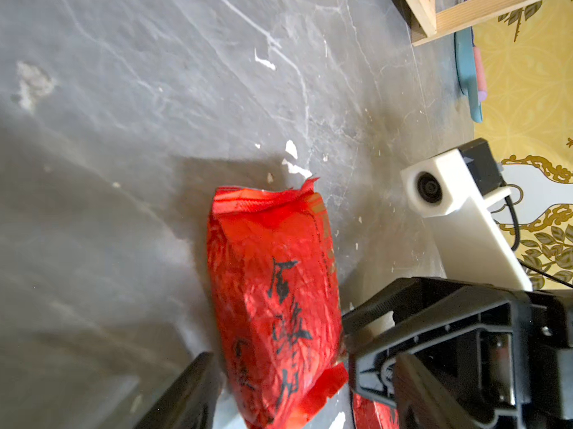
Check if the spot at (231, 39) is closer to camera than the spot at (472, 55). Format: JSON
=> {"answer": true}
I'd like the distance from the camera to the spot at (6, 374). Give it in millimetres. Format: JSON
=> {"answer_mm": 69}
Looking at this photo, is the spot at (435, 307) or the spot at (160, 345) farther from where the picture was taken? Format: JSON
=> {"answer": "spot at (435, 307)"}
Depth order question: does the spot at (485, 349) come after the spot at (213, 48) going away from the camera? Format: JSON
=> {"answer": true}
